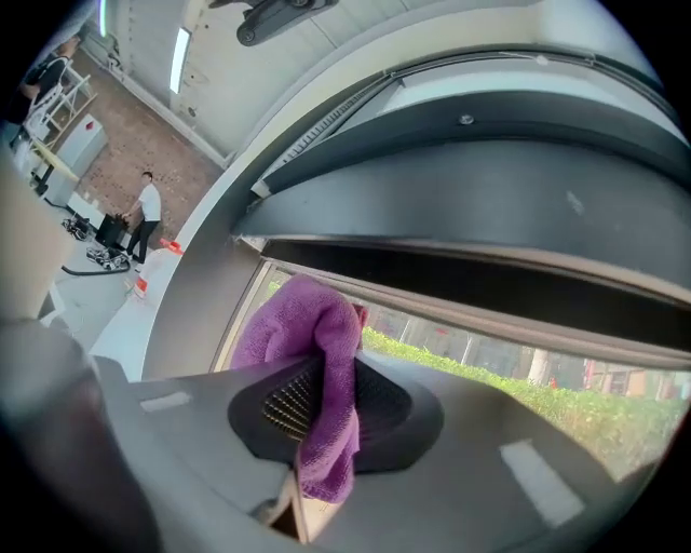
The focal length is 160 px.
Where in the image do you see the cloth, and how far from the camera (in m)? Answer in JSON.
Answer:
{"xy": [339, 394], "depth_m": 0.094}

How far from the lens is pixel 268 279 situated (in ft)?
0.87

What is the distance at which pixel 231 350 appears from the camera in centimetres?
23.0

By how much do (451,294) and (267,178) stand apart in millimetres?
240

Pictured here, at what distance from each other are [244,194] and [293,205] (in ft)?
0.49

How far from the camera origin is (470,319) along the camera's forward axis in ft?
0.28

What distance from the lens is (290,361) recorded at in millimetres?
87

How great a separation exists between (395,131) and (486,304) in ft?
0.38

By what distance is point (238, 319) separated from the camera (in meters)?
0.24

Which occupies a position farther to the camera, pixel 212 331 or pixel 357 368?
pixel 212 331

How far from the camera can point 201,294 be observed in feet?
0.64

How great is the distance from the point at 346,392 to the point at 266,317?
0.239 feet

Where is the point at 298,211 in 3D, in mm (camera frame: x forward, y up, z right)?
(118, 47, -34)

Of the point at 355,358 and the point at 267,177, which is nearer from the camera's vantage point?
the point at 355,358

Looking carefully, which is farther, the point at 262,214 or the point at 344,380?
the point at 262,214

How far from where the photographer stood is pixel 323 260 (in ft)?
0.53

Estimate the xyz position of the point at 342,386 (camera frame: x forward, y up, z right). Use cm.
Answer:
(9.5, -7.5, 0.0)

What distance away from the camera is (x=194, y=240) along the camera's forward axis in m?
0.18
